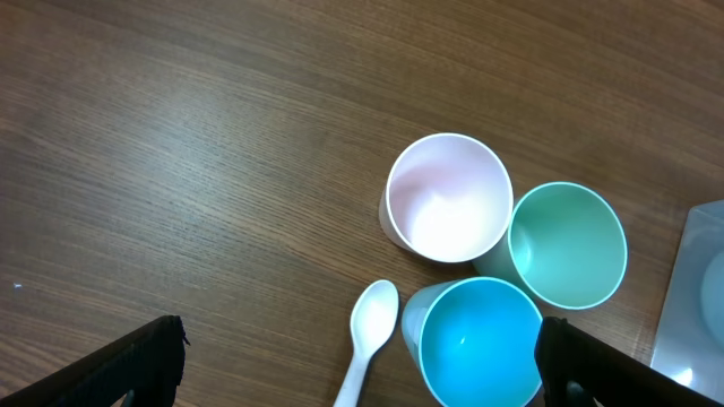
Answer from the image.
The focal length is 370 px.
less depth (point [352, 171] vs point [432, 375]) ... Point [432, 375].
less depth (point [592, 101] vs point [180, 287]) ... Point [180, 287].
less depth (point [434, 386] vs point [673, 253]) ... Point [434, 386].
